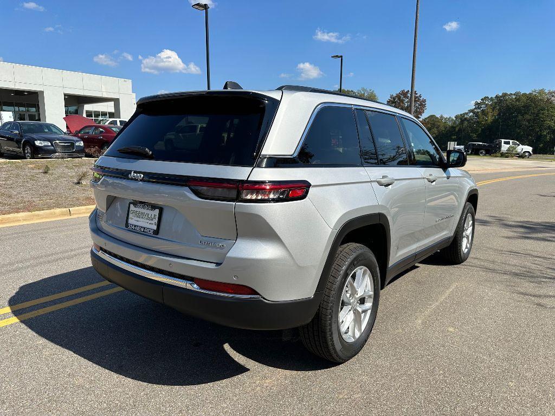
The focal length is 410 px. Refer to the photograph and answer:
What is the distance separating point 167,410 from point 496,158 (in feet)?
146

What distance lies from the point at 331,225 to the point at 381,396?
1.14 metres

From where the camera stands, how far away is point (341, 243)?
2922 mm

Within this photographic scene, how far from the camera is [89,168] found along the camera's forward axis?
12859 mm

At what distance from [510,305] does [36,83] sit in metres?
43.1

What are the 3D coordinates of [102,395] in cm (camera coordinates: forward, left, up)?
(254, 109, -117)

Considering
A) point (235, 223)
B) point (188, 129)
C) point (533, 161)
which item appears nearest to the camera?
point (235, 223)

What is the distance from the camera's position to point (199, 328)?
11.4ft

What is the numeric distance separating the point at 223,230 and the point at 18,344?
204 cm

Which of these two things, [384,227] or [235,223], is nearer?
[235,223]

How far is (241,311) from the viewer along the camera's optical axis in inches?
93.3

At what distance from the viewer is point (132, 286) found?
2.80 metres

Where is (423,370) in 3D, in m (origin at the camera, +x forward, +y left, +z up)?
(2.89, -1.03, -1.16)

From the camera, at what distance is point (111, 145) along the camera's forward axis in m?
3.29

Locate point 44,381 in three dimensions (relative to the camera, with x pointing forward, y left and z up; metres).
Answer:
(2.66, 1.53, -1.14)

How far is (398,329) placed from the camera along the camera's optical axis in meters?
3.51

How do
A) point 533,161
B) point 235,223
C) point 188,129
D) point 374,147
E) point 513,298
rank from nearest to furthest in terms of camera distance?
point 235,223, point 188,129, point 374,147, point 513,298, point 533,161

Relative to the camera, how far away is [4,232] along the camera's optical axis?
6.71 metres

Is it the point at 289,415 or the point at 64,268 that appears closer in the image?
the point at 289,415

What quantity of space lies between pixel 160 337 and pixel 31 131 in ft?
52.7

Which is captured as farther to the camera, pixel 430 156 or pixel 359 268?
pixel 430 156

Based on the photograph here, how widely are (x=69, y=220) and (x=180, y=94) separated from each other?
5.92 m

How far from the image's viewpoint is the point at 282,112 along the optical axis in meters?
2.56
